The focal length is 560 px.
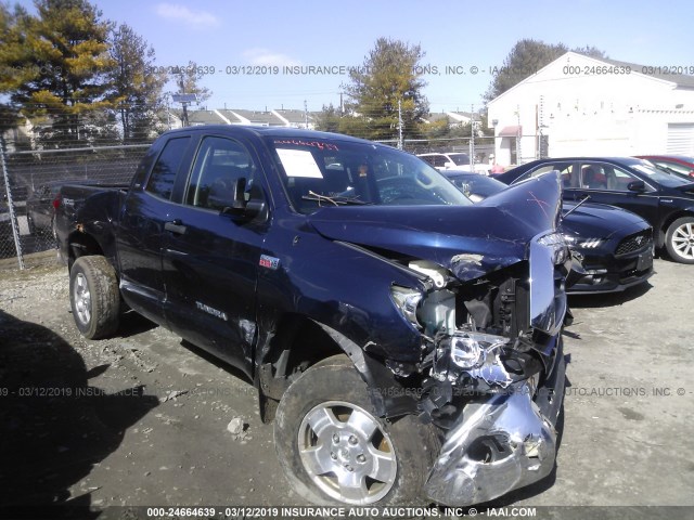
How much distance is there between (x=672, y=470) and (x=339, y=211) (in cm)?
247

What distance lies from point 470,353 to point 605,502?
4.42 feet

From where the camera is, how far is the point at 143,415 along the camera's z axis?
13.4 feet

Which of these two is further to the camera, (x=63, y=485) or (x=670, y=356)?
(x=670, y=356)

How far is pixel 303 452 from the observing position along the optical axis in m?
2.94

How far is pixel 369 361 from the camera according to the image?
2.64 meters

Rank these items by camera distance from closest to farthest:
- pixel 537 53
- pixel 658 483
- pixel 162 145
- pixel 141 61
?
pixel 658 483 < pixel 162 145 < pixel 141 61 < pixel 537 53

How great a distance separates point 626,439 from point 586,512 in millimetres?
966

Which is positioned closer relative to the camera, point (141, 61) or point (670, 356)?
point (670, 356)

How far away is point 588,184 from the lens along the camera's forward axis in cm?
905

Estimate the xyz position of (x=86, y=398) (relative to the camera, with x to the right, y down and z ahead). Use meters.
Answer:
(-2.05, 1.09, 4.38)

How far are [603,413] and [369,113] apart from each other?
25705 mm

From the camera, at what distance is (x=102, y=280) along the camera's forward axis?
525 cm

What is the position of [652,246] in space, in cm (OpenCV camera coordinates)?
(373, -17, 680)

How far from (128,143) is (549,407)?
21.1 metres

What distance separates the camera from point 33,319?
6465 mm

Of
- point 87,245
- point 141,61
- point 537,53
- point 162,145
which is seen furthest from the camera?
point 537,53

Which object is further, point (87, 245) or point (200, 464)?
point (87, 245)

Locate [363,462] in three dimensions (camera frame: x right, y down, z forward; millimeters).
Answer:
(83, 1002, 2760)

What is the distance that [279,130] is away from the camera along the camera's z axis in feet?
12.8

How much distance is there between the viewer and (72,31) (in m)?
24.7

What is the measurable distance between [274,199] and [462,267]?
4.14ft

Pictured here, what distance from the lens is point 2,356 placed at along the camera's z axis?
5281 millimetres
